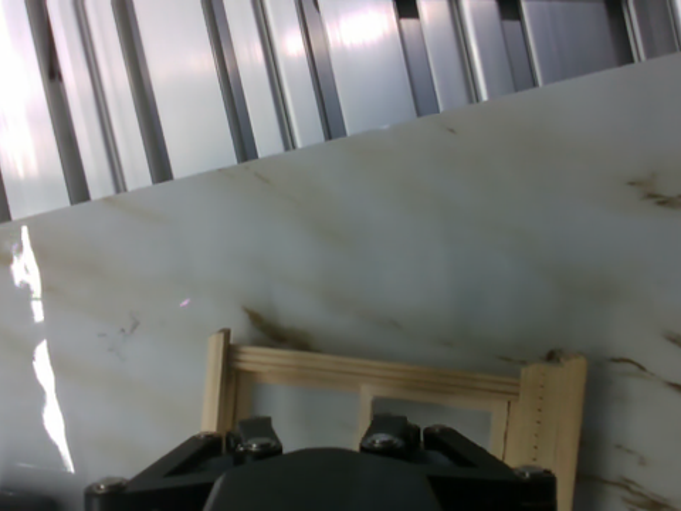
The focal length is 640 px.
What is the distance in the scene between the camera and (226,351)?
0.263m

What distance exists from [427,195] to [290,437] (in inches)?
4.70

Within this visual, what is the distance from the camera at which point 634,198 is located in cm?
25.6

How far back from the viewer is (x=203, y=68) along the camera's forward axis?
280 millimetres

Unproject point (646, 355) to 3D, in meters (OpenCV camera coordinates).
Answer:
(0.122, 0.040, 0.259)

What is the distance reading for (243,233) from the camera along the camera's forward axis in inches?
10.98

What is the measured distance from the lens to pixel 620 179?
0.842 feet

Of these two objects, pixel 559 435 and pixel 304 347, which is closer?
pixel 559 435

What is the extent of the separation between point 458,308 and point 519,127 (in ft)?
0.256

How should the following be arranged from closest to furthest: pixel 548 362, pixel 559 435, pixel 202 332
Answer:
1. pixel 559 435
2. pixel 548 362
3. pixel 202 332

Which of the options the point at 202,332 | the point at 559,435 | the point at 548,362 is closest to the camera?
the point at 559,435

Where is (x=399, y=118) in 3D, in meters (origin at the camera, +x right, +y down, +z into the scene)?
(0.025, -0.058, 0.269)

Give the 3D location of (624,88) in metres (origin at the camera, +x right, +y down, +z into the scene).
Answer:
(0.112, -0.066, 0.255)

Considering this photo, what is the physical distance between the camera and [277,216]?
276 millimetres

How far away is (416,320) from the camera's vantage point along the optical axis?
270 mm

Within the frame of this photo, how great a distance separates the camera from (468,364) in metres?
0.268

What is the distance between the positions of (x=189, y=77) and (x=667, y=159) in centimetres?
20.1

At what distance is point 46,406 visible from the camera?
29.5 centimetres

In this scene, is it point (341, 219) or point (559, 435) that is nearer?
point (559, 435)

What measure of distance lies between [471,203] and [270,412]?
12.4cm

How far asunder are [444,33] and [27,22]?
7.37 inches

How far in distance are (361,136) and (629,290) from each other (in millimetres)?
125
